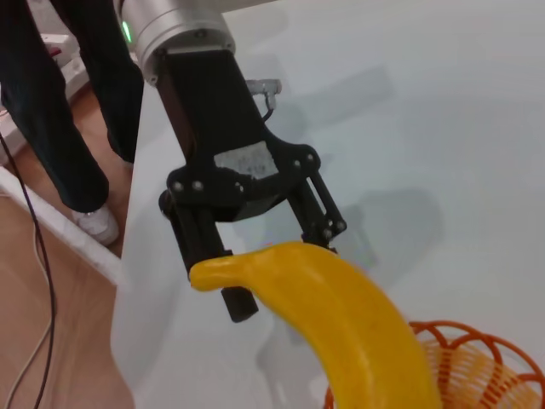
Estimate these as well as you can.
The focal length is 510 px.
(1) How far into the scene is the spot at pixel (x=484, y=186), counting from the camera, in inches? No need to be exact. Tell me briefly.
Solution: The range from the camera to the spot at pixel (x=484, y=186) is 15 inches.
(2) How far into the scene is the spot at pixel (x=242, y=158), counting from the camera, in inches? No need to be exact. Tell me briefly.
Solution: The range from the camera to the spot at pixel (x=242, y=158) is 10 inches.
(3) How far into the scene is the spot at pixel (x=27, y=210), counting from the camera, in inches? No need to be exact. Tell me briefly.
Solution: The range from the camera to the spot at pixel (x=27, y=210) is 59 inches.
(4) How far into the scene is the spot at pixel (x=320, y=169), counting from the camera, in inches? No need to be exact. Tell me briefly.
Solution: The range from the camera to the spot at pixel (x=320, y=169) is 16 inches.
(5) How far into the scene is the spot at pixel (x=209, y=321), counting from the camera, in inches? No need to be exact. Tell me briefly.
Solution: The range from the camera to the spot at pixel (x=209, y=321) is 14 inches.
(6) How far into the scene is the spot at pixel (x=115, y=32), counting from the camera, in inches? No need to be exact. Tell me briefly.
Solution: The range from the camera to the spot at pixel (x=115, y=32) is 45 inches.
